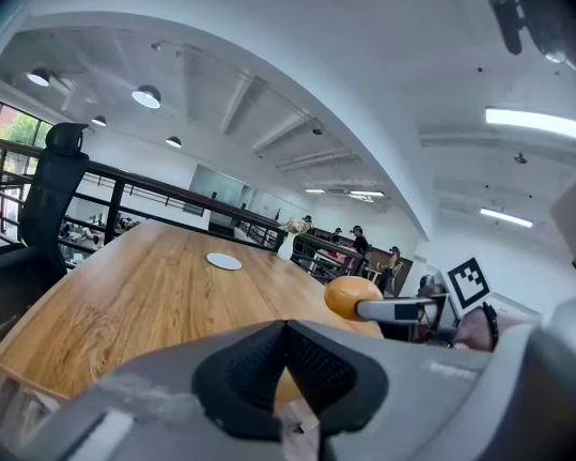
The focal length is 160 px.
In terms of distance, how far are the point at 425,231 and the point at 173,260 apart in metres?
4.568

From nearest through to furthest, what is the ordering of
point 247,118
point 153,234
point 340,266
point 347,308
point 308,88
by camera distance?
point 347,308 < point 153,234 < point 308,88 < point 340,266 < point 247,118

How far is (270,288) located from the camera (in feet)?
1.996

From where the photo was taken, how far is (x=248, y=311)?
0.401m

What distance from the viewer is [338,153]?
13.077 feet

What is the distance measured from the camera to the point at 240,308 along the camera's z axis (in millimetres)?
401

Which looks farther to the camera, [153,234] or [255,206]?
[255,206]

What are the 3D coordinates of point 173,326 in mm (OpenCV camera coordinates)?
(-221, 187, 241)

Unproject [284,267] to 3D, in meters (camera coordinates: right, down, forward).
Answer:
(-0.018, 0.228, 0.961)

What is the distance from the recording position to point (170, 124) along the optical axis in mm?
4298

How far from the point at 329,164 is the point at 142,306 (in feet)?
17.228

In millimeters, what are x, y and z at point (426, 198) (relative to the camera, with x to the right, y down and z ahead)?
(3111, -739, 2998)

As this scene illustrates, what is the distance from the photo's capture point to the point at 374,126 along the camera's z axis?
167.6 centimetres

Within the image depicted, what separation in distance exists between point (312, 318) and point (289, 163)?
5745mm

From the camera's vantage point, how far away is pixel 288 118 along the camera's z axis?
3.686 metres

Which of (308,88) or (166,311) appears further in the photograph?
(308,88)

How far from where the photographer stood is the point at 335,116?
4.385 ft

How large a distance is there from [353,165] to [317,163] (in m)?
1.159

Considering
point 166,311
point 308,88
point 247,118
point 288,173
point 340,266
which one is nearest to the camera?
point 166,311

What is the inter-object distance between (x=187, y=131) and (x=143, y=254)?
6.424 metres

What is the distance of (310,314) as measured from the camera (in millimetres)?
511

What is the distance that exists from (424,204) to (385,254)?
2.112 m

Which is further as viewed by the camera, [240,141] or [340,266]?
[240,141]
